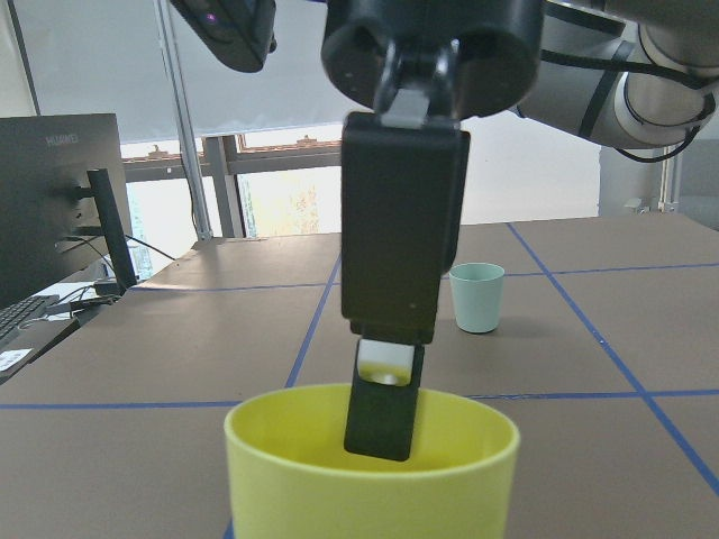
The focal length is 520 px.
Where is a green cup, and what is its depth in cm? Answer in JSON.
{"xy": [475, 281], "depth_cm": 71.0}
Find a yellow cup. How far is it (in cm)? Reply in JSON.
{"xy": [298, 487], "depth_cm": 12.7}
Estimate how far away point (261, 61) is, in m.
0.23
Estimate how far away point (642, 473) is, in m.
0.46
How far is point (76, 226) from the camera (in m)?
1.08
